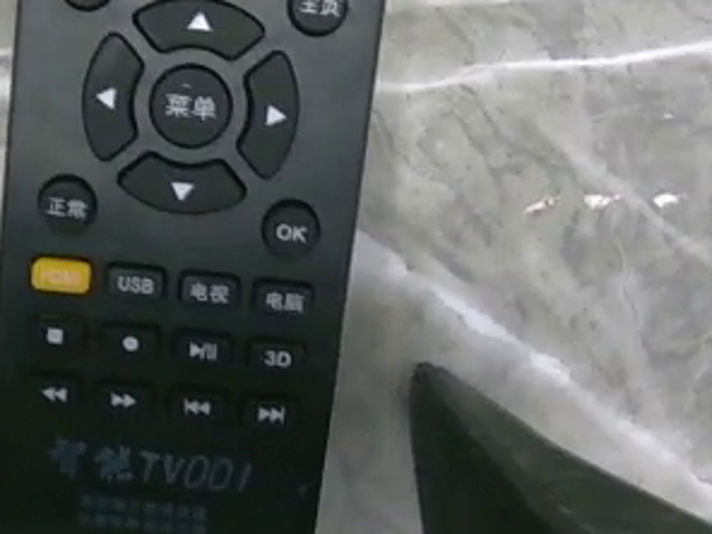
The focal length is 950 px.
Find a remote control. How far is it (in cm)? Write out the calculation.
Location: (191, 133)
Edges: (10, 114), (364, 147)
Size in the image = √((364 - 10)² + (147 - 114)²) = 356 px
Real size ≈ 4.6 cm
Depth = focal length × real size / size in the image = 950 × 4.6 / 356 = 12.3 cm
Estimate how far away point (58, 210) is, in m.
0.12
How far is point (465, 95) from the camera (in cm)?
14.3
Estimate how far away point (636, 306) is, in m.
0.15
